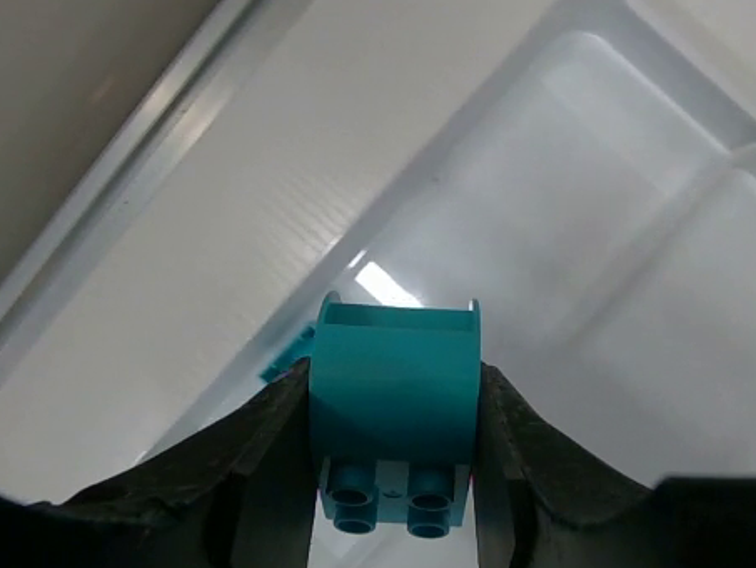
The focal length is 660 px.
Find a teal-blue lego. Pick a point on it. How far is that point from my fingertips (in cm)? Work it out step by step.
Where the fingertips would meet: at (395, 377), depth ≈ 14.9 cm
Teal-blue lego: at (394, 371), depth ≈ 12.3 cm
Forward = object depth - fingertip depth = 12.3 - 14.9 = -2.6 cm
Right of the fingertips ≈ 0.1 cm
Down from the fingertips ≈ -0.4 cm
Total distance = sqrt(forward^2 + right^2 + down^2) = sqrt((-2.6)^2 + 0.1^2 + (-0.4)^2) = 2.6 cm
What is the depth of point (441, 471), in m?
0.128
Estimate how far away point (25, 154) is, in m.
0.290
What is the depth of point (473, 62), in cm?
27.6
